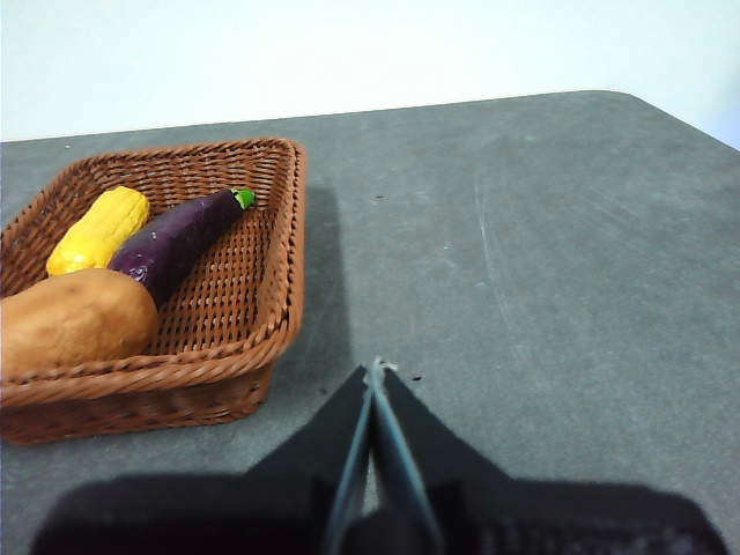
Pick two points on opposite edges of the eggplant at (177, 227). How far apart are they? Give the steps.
Actual size ≈ 3.7 cm
Edge pixels: (162, 214), (204, 251)
Apparent size = √((204 - 162)² + (251 - 214)²) = 56 px
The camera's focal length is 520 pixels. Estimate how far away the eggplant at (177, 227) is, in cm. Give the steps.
Depth = focal length · actual size / apparent size = 520 · 3.7 / 56 = 34.4 cm
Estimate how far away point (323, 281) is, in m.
0.376
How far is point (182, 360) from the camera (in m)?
0.224
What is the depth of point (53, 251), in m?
0.328
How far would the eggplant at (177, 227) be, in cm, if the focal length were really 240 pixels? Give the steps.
Depth = focal length · actual size / apparent size = 240 · 3.7 / 56 = 15.9 cm
